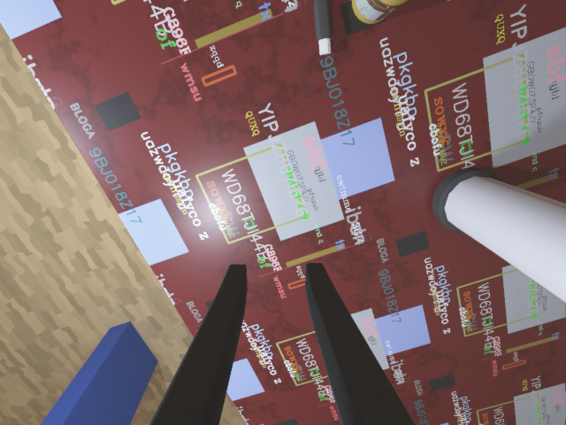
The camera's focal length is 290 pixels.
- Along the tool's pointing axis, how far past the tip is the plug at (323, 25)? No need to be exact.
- Something like 26cm.
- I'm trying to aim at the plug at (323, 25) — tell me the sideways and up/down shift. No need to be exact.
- Translate 6cm to the right and 15cm up.
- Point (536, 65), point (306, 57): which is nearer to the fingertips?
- Nearer: point (306, 57)
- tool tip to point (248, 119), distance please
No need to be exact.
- My estimate: 28cm.
